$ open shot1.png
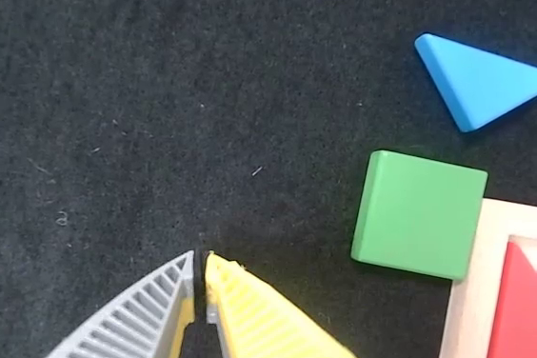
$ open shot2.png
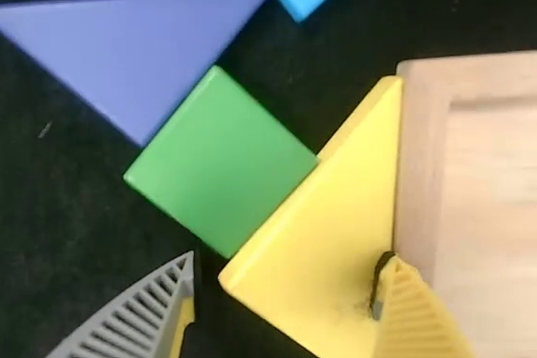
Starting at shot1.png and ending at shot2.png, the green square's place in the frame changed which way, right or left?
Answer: Left
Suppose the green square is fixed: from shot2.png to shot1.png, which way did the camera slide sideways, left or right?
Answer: Left
